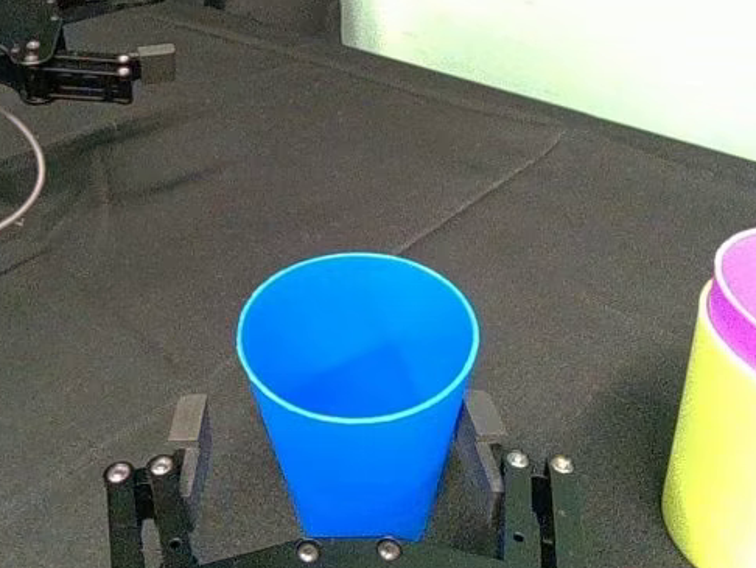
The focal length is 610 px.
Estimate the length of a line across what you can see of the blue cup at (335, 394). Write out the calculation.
Real size: about 5.1 cm
Opposite edges: (254, 392), (462, 399)
Size in pixels = sqrt((462 - 254)^2 + (399 - 392)^2) = 208 px
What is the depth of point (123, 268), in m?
0.329
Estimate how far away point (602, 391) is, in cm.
23.9
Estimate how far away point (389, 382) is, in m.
0.205
